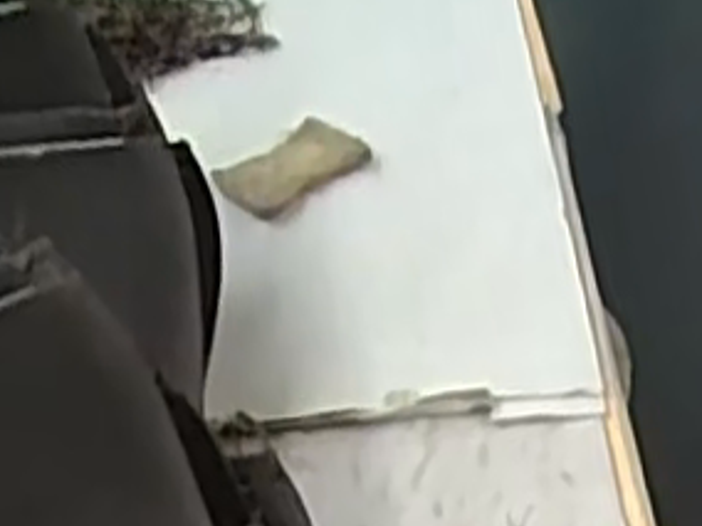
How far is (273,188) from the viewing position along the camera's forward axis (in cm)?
51.5

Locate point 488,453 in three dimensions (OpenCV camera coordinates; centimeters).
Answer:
(3.7, 5.1, 43.0)

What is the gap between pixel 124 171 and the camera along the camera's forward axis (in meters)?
0.43

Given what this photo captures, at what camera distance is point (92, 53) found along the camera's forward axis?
42.9 centimetres

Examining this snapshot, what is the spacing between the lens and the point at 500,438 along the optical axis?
1.410ft

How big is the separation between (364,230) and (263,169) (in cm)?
4.3

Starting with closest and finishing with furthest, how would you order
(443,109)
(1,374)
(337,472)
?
(1,374), (337,472), (443,109)

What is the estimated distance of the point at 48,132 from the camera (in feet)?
1.40

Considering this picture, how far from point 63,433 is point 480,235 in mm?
190

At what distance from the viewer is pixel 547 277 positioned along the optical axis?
0.49m

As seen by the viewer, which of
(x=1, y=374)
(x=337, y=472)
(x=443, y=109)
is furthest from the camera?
(x=443, y=109)

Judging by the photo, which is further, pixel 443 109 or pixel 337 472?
pixel 443 109

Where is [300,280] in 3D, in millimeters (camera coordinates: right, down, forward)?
(-15, 5, 483)

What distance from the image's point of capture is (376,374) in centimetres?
45.0

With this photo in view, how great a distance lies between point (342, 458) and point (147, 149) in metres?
0.10

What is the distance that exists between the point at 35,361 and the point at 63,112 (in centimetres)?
10.0

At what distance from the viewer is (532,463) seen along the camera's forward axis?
0.42m

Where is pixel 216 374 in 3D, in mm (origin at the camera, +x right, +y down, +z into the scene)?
(-37, 31, 441)

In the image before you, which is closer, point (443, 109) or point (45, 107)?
point (45, 107)

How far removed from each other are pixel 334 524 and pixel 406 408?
0.147 ft

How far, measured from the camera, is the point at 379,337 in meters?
0.46

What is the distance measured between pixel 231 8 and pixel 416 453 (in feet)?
0.79
